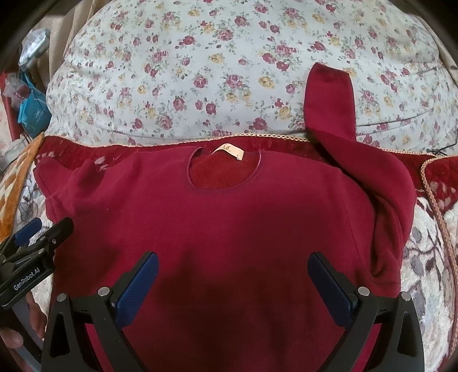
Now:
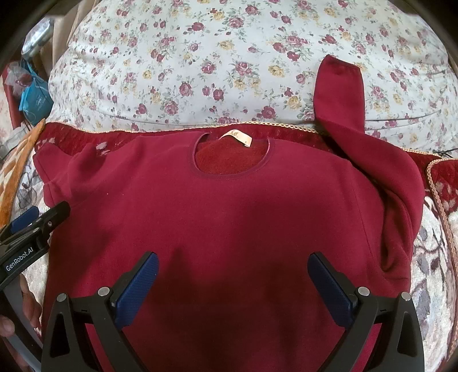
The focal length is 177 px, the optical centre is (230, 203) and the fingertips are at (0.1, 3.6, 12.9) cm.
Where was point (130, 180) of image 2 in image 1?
[129, 196]
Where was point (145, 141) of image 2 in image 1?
[142, 156]
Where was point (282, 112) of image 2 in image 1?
[273, 123]
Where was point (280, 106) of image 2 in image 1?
[271, 117]
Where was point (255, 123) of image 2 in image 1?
[248, 135]
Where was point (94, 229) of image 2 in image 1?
[96, 243]
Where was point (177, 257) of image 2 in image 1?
[175, 267]
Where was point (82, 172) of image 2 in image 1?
[83, 188]
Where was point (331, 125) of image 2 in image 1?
[322, 134]
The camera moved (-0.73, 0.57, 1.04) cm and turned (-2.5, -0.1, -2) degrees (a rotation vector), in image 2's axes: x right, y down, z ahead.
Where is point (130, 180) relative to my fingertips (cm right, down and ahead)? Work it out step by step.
Same point in image 1: (129, 196)
Lens distortion: too large to triangulate
Estimated depth ≈ 19.4 cm
Right of the camera ≈ -12.5 cm
Down from the camera ≈ -2.8 cm
Offset = (right, down, depth) − fingertips = (-12.5, -2.8, 19.4) − (0.1, 3.6, 12.9) = (-12.6, -6.4, 6.5) cm
Between the fingers? no
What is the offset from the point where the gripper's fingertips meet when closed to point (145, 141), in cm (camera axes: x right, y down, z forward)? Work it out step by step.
Same point in image 1: (142, 156)
Lens distortion: too large to triangulate
Estimated depth ≈ 24.6 cm
Right of the camera ≈ -13.6 cm
Down from the camera ≈ -9.8 cm
Offset = (right, down, depth) − fingertips = (-13.6, -9.8, 24.6) − (0.1, 3.6, 12.9) = (-13.7, -13.4, 11.7) cm
Between the fingers? no
